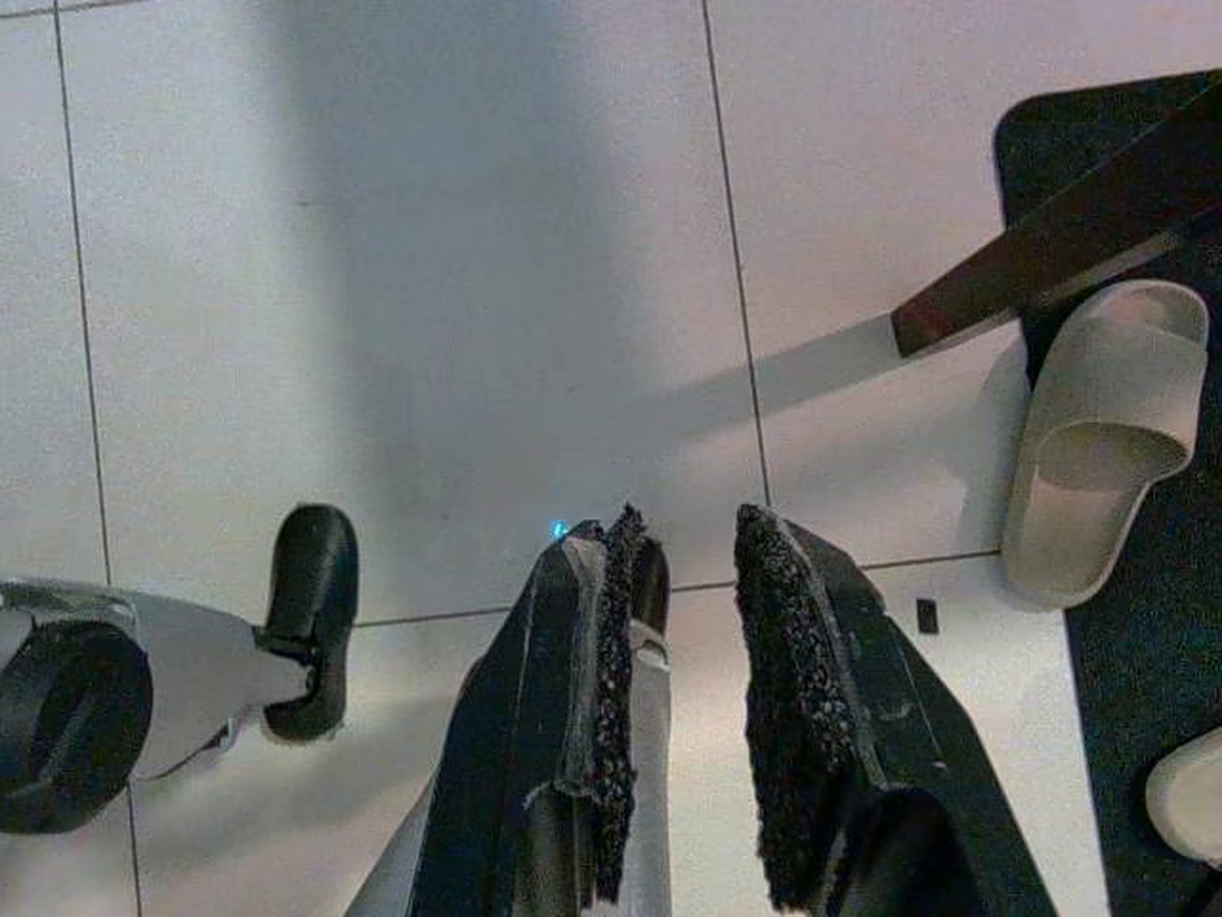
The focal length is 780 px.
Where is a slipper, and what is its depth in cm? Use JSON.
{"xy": [1098, 438], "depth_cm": 58.3}
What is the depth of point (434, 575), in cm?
64.4
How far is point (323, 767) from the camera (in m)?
0.662
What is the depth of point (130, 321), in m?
0.671
